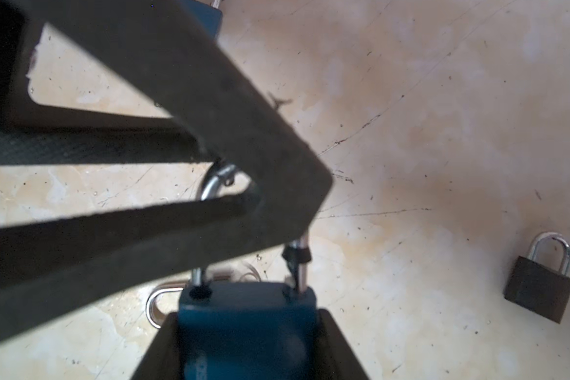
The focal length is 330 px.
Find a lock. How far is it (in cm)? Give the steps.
Position in the image: (538, 289)
Edges: (530, 310), (560, 234)
Size in the image = √((560 − 530)² + (310 − 234)²) = 82 px
True size ≈ 5.1 cm
Distance = focal length × true size / size in the image = 330 × 5.1 / 82 = 20.5 cm
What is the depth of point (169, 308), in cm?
22.3
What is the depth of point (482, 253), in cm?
21.8
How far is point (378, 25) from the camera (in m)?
0.230
